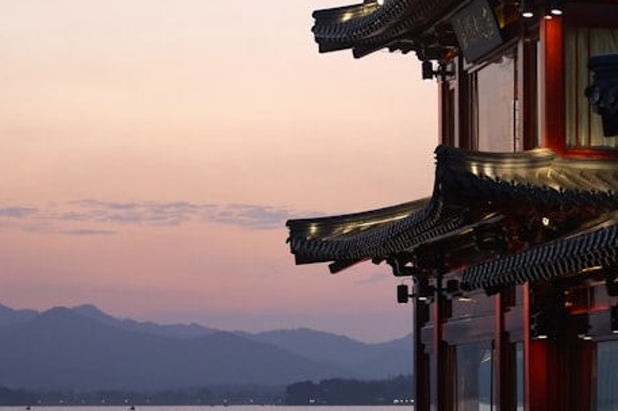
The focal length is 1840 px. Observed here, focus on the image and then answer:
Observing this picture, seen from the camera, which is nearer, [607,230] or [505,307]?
[607,230]

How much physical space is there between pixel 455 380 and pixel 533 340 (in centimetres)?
349

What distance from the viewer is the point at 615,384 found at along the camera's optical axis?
1823 centimetres

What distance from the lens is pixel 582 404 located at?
19.3m

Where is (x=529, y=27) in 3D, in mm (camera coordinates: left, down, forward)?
(-2418, -1955, 20164)

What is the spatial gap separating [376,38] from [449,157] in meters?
5.55

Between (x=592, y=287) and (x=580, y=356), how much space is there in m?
0.96

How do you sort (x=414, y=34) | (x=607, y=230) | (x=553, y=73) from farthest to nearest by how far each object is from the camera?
(x=414, y=34)
(x=553, y=73)
(x=607, y=230)

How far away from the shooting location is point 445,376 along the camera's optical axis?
76.7 feet

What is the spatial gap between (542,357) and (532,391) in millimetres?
382

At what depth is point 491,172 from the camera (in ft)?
61.5

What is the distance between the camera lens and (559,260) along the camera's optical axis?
55.1 ft

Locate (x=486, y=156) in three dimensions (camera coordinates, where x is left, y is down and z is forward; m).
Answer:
(-1.81, -0.51, 18.85)

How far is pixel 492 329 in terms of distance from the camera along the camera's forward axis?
21180 millimetres

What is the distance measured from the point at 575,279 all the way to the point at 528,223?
129 cm

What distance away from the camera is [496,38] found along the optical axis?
20.8m

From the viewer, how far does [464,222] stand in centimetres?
2032

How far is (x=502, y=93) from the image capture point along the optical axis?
835 inches

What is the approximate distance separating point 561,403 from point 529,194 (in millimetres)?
2513

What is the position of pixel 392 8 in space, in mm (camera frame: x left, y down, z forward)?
(-1017, -2386, 22380)

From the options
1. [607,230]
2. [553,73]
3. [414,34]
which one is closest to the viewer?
[607,230]
